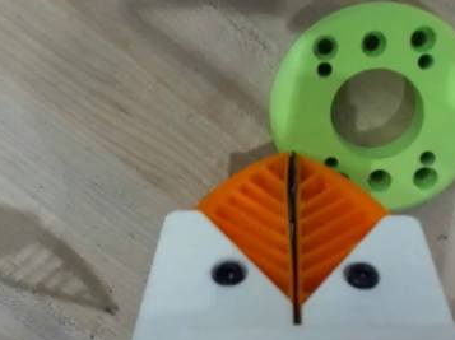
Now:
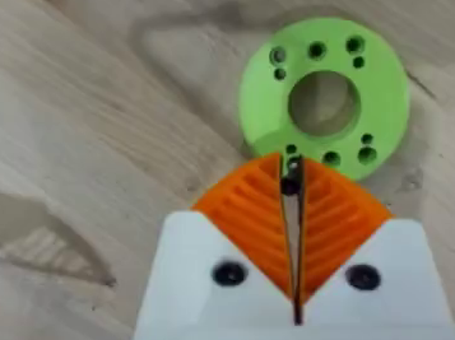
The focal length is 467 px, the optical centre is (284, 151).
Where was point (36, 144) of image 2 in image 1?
[29, 148]
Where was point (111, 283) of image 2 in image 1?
[112, 309]
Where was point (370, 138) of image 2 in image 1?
[431, 157]
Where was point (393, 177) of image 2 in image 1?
[454, 207]
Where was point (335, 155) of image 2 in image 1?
[385, 175]
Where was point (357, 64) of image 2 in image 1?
[423, 63]
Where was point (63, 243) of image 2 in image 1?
[58, 263]
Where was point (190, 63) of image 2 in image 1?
[211, 58]
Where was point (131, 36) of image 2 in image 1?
[141, 24]
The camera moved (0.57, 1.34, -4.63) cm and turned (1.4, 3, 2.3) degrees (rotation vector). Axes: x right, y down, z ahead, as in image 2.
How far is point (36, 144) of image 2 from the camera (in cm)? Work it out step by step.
Match in image 1: (29, 148)
Lens distortion: small
With the camera's turn undone = (29, 148) rotated by (-1.4, -3, -2.3) degrees = (-3, 171)
Parallax in x = -3 - 36 = -39 px
Pixels from centre = -3 - 284 = -287 px
Depth = (focal length × move right - pixels from centre × move ahead) / parallax = (467 × 0.57 - (-287) × (-4.63)) / (-39) = (266.19 - 1328.81) / (-39) = -1062.62 / (-39) = 27.2 cm
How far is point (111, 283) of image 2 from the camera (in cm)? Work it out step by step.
Match in image 1: (112, 309)
Lens distortion: small
With the camera's turn undone = (112, 309) rotated by (-1.4, -3, -2.3) degrees = (89, 333)
Parallax in y = 333 - 283 = 50 px
Pixels from centre = 333 - 151 = 182 px
Depth = (focal length × move down - pixels from centre × move ahead) / parallax = (467 × 1.34 - 182 × (-4.63)) / 50 = (625.78 - (-842.66)) / 50 = 1468.44 / 50 = 29.4 cm
